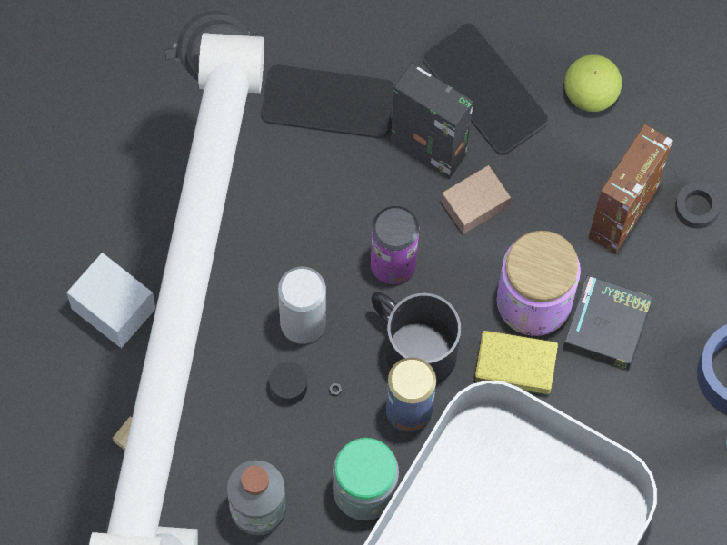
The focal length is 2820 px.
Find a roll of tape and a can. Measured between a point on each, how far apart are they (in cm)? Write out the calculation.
Roll of tape: at (697, 219), depth ≈ 329.6 cm
Can: at (394, 244), depth ≈ 316.1 cm
Difference in the image plane ≈ 35.6 cm
Depth difference = 329.6 - 316.1 = 13.5 cm
Total distance = √(difference in the image plane² + depth difference²) = √(35.6² + 13.5²) = 38.1 cm
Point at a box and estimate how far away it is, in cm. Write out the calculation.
Pixel: (607, 322)
Edge pixels: (595, 359), (619, 286)
Apparent span = √((619 - 595)² + (359 - 286)²) = 77 px
True span ≈ 8.9 cm
Distance from the camera = focal length · true span / apparent span = 2820 · 8.9 / 77 = 325.9 cm
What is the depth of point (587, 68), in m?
3.308
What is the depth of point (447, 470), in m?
3.216
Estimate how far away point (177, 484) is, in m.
3.211
